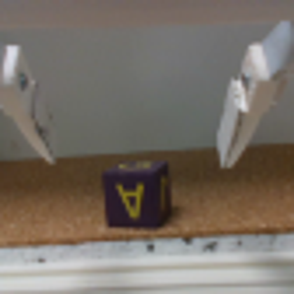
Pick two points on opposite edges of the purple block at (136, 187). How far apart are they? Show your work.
True span ≈ 3.8 cm
Endpoints: (136, 162), (136, 225)
Span in the image = 225 − 162 = 63 px
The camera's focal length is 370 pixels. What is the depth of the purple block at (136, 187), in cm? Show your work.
Distance = focal length × true span ÷ span in the image = 370 × 3.8 ÷ 63 = 22.3 cm
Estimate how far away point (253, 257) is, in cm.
20.6
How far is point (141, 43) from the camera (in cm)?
49.6
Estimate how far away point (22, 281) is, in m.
0.199
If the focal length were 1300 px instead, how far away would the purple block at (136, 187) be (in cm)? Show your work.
Distance = focal length × true span ÷ span in the image = 1300 × 3.8 ÷ 63 = 78.4 cm
